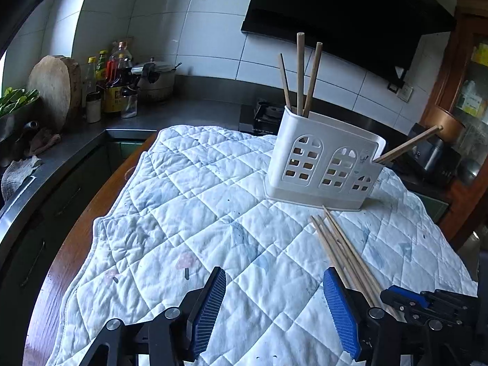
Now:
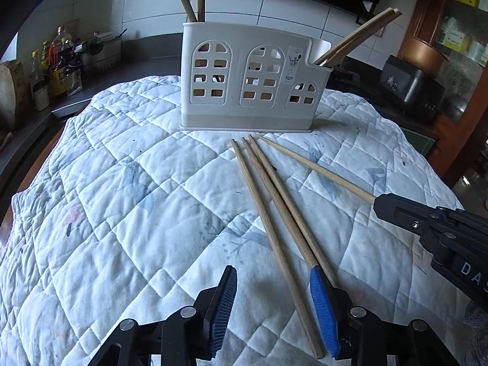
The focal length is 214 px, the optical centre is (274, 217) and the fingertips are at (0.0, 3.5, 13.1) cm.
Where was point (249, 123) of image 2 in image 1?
[320, 201]
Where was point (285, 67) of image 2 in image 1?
[356, 164]
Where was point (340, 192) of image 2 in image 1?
[384, 263]
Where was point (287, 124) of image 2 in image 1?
[346, 204]
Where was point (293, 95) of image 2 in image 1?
[355, 184]
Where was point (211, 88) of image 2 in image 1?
[300, 172]
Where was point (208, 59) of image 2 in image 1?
[304, 149]
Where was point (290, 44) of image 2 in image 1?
[363, 147]
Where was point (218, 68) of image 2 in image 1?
[310, 158]
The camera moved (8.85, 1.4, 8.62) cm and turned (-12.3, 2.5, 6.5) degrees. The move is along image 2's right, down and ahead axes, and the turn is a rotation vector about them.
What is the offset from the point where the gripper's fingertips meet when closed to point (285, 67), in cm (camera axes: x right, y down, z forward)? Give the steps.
In image 1: (356, 164)
Lens distortion: too large to triangulate
Estimated depth: about 20.6 cm
Right of the camera: about 1.3 cm
Down from the camera: about -17.6 cm
From the fingertips = (right, down, depth) - fingertips = (1.3, -17.6, 20.6) - (0.0, 3.5, 13.1) = (1.3, -21.1, 7.5) cm
Would closing now pinch that exact spot? no
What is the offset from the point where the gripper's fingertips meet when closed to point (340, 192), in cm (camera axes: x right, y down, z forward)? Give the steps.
In image 1: (384, 263)
Lens distortion: too large to triangulate
Estimated depth: about 22.3 cm
Right of the camera: about 7.2 cm
Down from the camera: about -2.7 cm
From the fingertips = (right, down, depth) - fingertips = (7.2, -2.7, 22.3) - (0.0, 3.5, 13.1) = (7.2, -6.2, 9.2) cm
Would closing now pinch that exact spot? no
